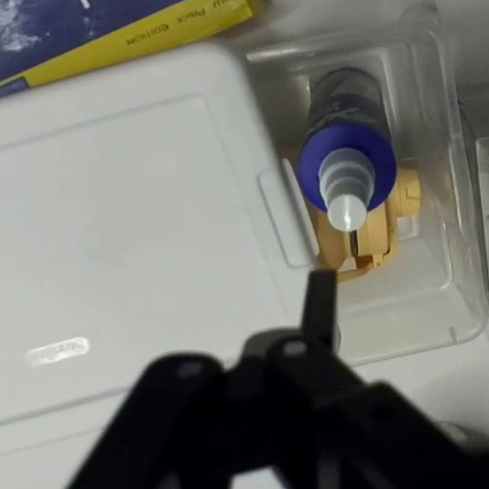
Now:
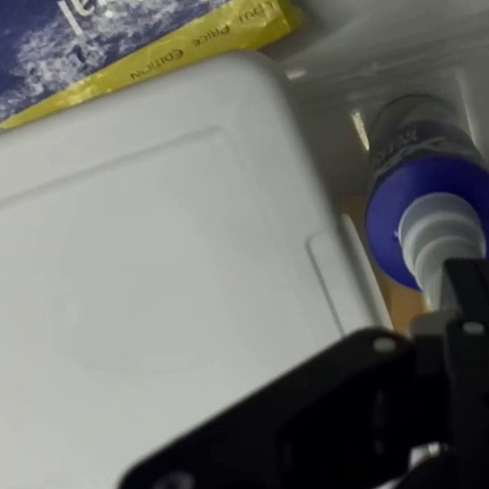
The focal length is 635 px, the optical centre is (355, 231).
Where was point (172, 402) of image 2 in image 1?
[155, 286]
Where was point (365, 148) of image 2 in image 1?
[307, 107]
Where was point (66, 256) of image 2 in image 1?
[83, 177]
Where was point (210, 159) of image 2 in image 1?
[190, 114]
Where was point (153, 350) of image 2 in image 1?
[143, 247]
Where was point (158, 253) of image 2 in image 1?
[150, 178]
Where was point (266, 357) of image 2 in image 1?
[224, 256]
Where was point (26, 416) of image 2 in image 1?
[47, 292]
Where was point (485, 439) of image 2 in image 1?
on the gripper
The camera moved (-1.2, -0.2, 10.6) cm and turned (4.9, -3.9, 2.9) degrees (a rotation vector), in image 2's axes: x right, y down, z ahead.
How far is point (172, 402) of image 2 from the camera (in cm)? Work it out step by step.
In image 1: (155, 286)
Lens distortion: small
Corrected for the turn = (155, 286) rotated by (-4.9, 3.9, -2.9) degrees = (204, 349)
Shift in y = 349 − 402 = -53 px
Pixels from centre = 349 − 231 = 118 px
Depth = (focal length × move down − pixels from centre × move ahead) ÷ shift = (635 × (-0.2) − 118 × 10.6) ÷ (-53) = (-127 − 1250.8) ÷ (-53) = -1377.8 ÷ (-53) = 26.0 cm
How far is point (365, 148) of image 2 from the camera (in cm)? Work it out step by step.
In image 1: (307, 107)
Lens distortion: small
Corrected for the turn = (307, 107) rotated by (-4.9, 3.9, -2.9) degrees = (346, 164)
Shift in x = 346 − 365 = -19 px
Pixels from centre = 346 − 355 = -9 px
Depth = (focal length × move right − pixels from centre × move ahead) ÷ shift = (635 × (-1.2) − (-9) × 10.6) ÷ (-19) = (-762 − (-95.4)) ÷ (-19) = -666.6 ÷ (-19) = 35.1 cm
